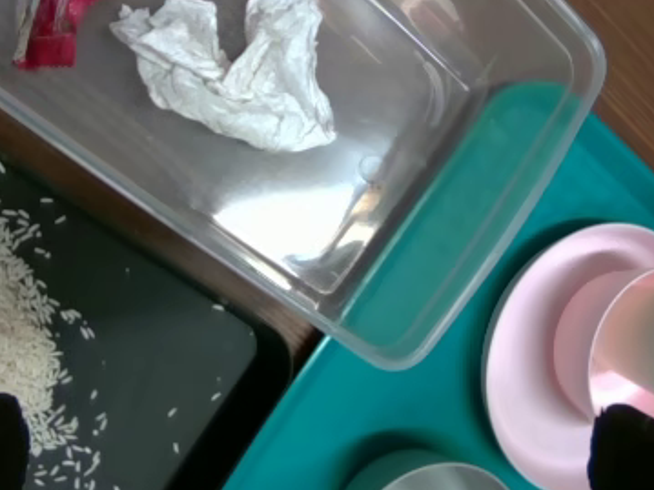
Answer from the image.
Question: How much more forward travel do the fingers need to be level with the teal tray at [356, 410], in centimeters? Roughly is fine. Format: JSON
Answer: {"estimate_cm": 20}

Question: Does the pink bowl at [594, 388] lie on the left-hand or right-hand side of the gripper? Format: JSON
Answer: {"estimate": "right"}

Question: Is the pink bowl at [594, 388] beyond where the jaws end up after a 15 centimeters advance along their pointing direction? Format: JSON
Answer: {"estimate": true}

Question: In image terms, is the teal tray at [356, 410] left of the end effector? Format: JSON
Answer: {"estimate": false}

